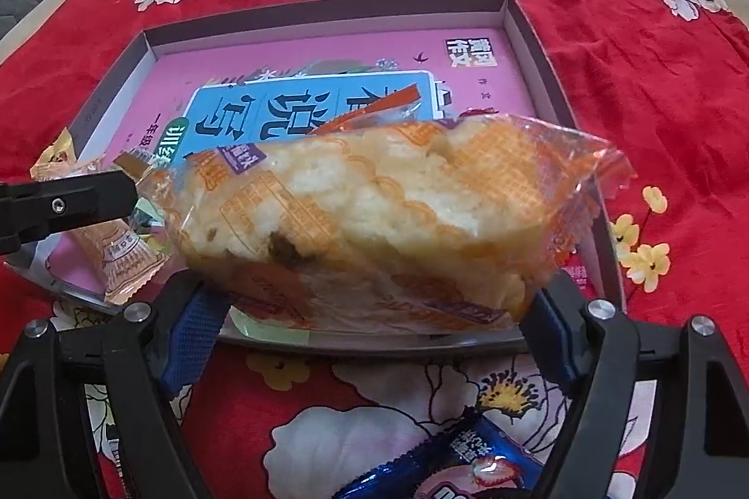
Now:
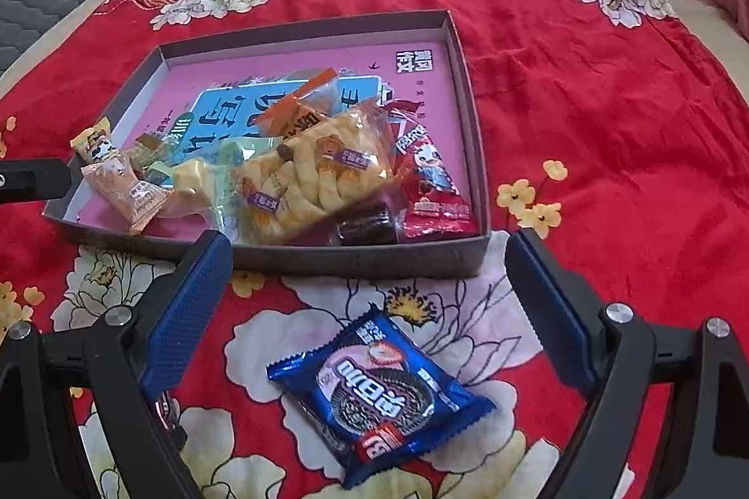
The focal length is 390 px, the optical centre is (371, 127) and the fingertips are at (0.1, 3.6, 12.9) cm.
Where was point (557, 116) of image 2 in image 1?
[649, 130]
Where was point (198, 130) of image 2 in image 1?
[194, 143]
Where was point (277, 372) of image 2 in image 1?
[343, 497]
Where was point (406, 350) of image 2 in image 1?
[518, 462]
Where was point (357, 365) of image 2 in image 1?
[459, 490]
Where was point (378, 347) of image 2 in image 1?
[484, 465]
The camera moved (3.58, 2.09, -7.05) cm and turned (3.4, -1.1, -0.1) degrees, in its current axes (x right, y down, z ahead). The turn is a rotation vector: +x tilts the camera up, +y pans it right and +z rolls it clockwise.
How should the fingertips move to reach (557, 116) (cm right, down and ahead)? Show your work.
Same point in image 1: (649, 130)
Lens distortion: too large to triangulate
Estimated depth ~ 25.2 cm
Right of the camera ~ 13.1 cm
Down from the camera ~ -0.7 cm
Offset = (right, down, depth) - fingertips = (13.1, -0.7, 25.2) - (0.1, 3.6, 12.9) = (13.0, -4.3, 12.3) cm
Would the fingertips close on that exact spot? no
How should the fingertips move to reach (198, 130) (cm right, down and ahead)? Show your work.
Same point in image 1: (194, 143)
Lens distortion: small
Corrected for the turn = (194, 143) rotated by (-3.4, 1.1, 0.1) degrees = (202, 166)
Parallax in y = 166 - 130 = 36 px
Pixels from centre = 166 - 127 = 39 px
Depth = (focal length * move down - pixels from centre * move ahead) / parallax = (390 * 2.09 - 39 * (-7.05)) / 36 = (815.1 - (-274.95)) / 36 = 1090.05 / 36 = 30.3 cm
Right of the camera ~ -14.5 cm
Down from the camera ~ 0.3 cm
Offset = (right, down, depth) - fingertips = (-14.5, 0.3, 30.3) - (0.1, 3.6, 12.9) = (-14.6, -3.3, 17.4) cm
Would the fingertips close on that exact spot? no
